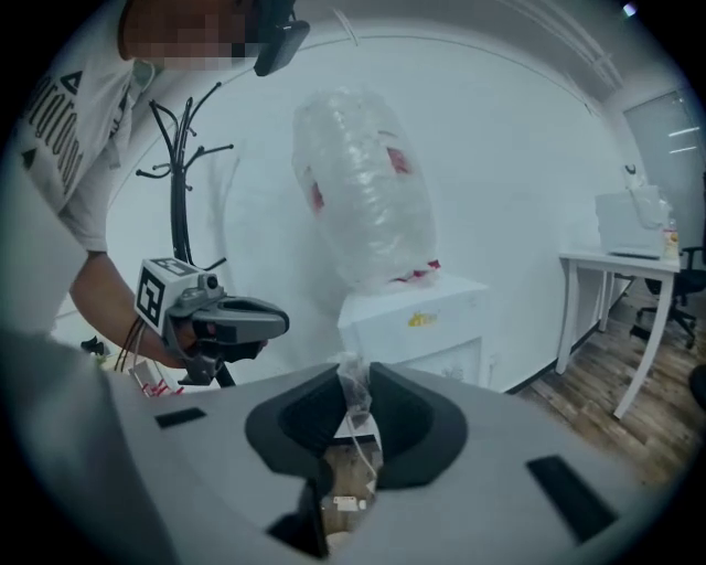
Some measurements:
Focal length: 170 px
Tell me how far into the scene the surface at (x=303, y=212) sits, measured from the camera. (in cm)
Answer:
53.9 centimeters
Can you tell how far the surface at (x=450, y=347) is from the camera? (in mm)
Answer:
284 millimeters
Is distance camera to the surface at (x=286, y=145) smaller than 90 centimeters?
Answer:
yes
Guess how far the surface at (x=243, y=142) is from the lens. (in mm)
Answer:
501 millimeters
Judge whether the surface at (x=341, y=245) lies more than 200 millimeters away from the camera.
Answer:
yes
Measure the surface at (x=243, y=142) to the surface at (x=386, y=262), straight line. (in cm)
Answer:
78.6 centimeters
